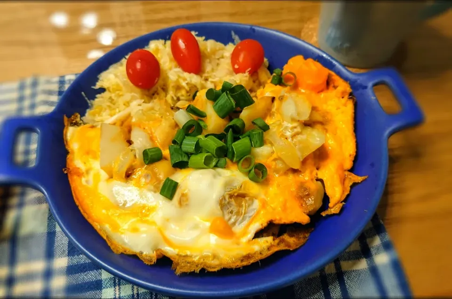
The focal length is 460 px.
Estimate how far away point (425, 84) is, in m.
0.20
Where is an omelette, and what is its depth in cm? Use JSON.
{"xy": [217, 168], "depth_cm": 25.3}
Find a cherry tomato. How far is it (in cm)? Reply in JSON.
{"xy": [186, 51], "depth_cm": 30.0}
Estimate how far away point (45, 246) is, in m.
0.28
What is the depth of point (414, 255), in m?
0.24
